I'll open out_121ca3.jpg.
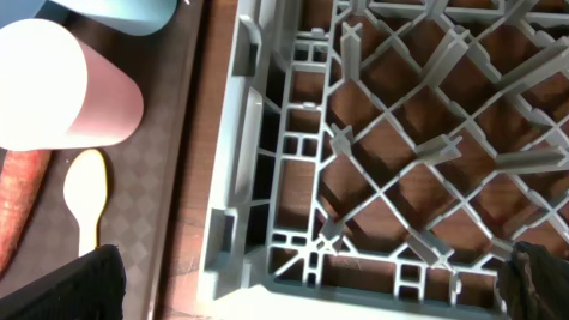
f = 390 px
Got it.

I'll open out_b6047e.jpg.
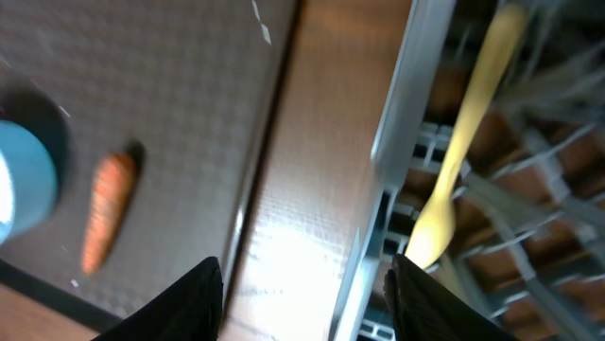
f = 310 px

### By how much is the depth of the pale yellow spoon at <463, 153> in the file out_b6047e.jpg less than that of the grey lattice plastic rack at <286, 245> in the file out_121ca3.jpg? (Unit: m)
0.087 m.

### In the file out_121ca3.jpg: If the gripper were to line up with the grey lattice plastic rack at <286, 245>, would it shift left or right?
Left.

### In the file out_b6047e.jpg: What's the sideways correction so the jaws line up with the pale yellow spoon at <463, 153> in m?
0.094 m to the right.

